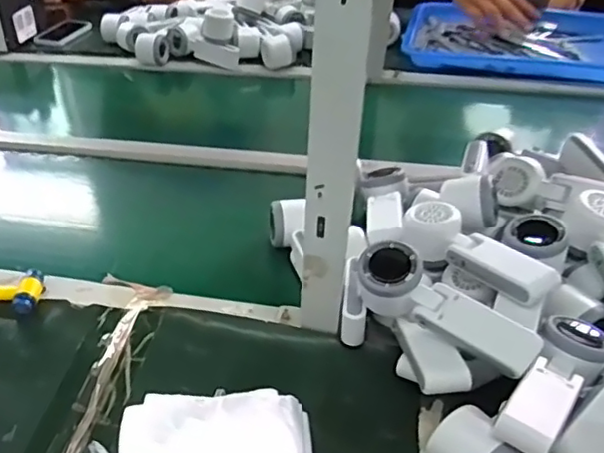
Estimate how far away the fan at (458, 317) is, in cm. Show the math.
Opposite edges: (352, 262), (522, 375)
Physical size: about 18.3 cm
Size in pixels = sqrt((522 - 352)^2 + (375 - 262)^2) = 204 px
Focal length: about 600 px
Depth = focal length * physical size / size in pixels = 600 * 18.3 / 204 = 53.8 cm
